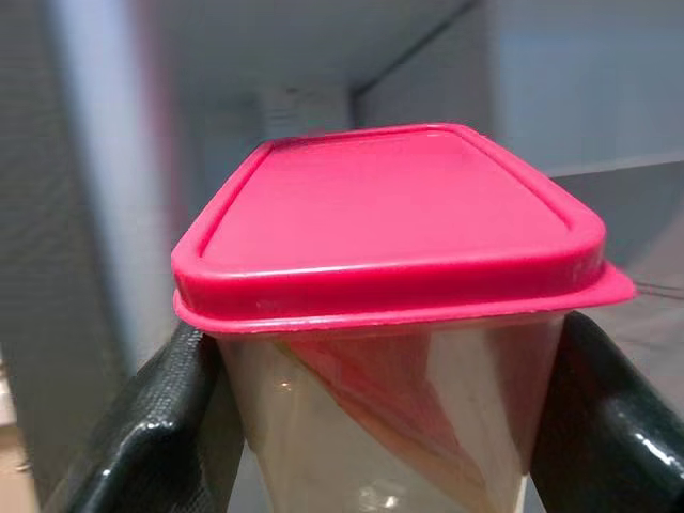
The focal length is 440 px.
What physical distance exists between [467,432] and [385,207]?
39 millimetres

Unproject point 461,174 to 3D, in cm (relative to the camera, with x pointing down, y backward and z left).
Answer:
(-1.6, -8.6, -2.3)

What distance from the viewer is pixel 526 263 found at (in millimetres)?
54

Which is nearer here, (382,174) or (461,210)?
(461,210)

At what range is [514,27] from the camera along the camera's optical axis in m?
0.222

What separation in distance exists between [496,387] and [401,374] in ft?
0.050

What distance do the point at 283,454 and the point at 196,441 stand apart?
0.021m

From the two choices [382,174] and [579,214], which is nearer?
[579,214]

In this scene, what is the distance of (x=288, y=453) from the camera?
0.250ft

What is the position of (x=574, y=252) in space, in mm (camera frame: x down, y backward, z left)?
(-1, -55, -29)

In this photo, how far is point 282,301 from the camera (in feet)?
0.184

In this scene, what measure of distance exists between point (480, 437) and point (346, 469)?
24mm

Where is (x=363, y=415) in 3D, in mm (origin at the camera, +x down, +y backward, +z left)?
(25, -69, -3)

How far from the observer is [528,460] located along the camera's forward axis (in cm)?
7.6

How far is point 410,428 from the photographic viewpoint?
0.070m

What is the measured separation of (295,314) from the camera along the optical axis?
0.057m

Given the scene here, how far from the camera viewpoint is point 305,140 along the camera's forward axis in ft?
0.413

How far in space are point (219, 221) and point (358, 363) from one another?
0.033 metres

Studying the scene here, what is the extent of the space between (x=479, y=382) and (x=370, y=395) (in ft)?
0.054

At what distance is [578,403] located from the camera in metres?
0.064
